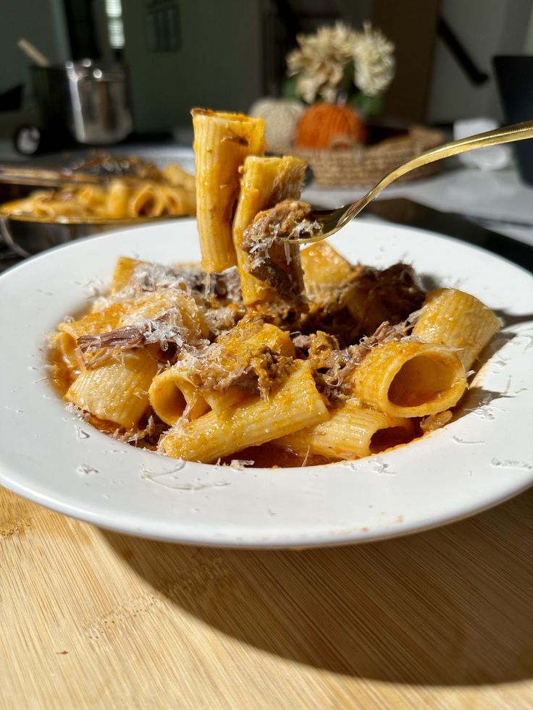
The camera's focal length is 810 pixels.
How wide is the flower arrangement at (342, 66) from the gripper's point of view? (Unit: m) Just the number. 0.18
What is the distance between the woven basket at (371, 159) and the flower arrangement at (342, 66), measured point to point? (Unit: m) Just the number. 0.26
What distance is the woven basket at (371, 159) from the camera at? (Unit: m) Just the number. 1.20
What's the depth to the flower arrangement at (342, 66)? (Unit: m) Just the number. 1.36
